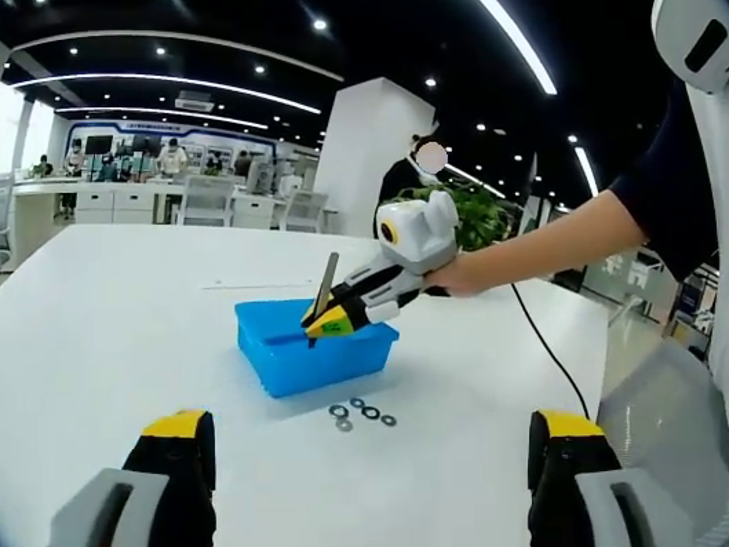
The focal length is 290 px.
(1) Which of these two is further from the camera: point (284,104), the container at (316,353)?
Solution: Point (284,104)
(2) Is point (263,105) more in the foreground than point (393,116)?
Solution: Nope
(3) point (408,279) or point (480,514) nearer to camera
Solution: Point (480,514)
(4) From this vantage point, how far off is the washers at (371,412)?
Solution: 26.6 centimeters
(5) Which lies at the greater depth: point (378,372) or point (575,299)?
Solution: Point (575,299)
